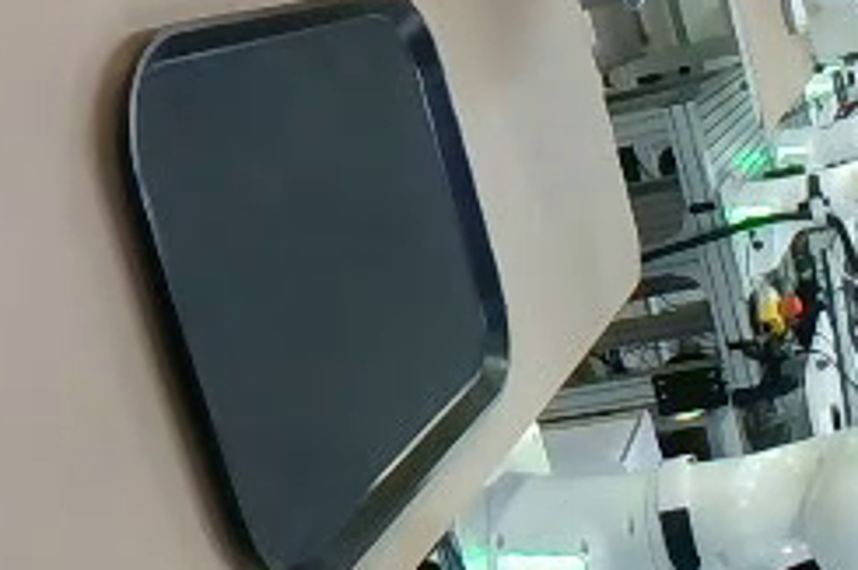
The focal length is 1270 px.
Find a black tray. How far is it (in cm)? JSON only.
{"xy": [302, 183], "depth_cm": 63.8}
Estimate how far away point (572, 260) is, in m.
1.014
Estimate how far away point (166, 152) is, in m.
0.531
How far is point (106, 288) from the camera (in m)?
0.479
